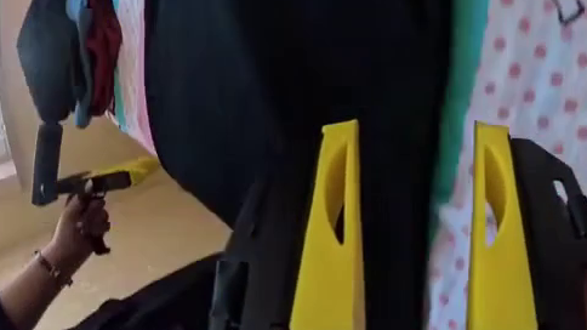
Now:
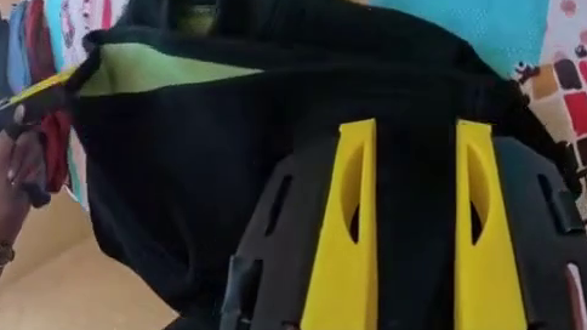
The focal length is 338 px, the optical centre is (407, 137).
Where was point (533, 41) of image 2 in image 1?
out of view
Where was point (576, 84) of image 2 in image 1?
out of view
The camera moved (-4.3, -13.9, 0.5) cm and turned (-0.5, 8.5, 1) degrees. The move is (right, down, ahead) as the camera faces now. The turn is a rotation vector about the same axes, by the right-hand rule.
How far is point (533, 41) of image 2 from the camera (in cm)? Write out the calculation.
In image 1: out of view, so can't triangulate
Depth by eye ≈ 19.2 cm
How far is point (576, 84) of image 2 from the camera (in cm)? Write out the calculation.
In image 1: out of view, so can't triangulate
Depth by eye ≈ 19.0 cm
